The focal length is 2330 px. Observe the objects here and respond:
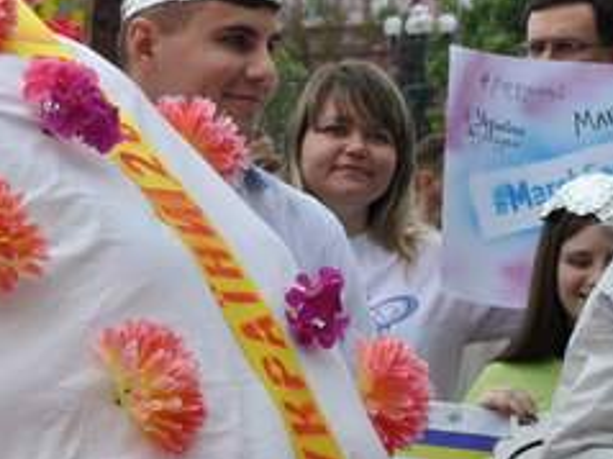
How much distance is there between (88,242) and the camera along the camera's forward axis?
9.75 feet

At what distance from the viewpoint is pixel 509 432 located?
5.07 metres

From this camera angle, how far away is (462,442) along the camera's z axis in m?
5.08

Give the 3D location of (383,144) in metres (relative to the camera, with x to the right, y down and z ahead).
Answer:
(0.19, -0.21, 5.80)

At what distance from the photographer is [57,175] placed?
3.02 meters

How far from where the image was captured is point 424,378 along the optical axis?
134 inches

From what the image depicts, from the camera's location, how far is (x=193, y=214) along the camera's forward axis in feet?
10.2

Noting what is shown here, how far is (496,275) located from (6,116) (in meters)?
3.09

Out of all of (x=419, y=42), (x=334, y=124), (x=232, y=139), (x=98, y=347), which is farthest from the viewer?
(x=419, y=42)

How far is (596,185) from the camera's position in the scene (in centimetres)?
553

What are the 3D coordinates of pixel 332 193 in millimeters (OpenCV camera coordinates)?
(63, -89, 5822)

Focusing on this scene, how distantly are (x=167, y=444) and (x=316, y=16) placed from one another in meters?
43.2

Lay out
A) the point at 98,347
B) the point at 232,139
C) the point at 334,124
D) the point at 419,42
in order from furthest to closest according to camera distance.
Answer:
the point at 419,42, the point at 334,124, the point at 232,139, the point at 98,347

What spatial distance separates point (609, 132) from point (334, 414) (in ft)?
10.9

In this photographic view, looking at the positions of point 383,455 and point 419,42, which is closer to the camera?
point 383,455

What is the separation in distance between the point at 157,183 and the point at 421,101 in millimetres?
28984

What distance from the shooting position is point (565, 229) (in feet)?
17.9

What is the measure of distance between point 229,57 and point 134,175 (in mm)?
1287

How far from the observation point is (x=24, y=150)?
9.92 ft

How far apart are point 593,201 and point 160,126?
235 cm

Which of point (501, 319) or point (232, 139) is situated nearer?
point (232, 139)

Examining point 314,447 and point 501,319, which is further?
point 501,319

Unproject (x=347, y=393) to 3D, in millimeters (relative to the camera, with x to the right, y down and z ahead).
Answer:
(55, 220, 3123)
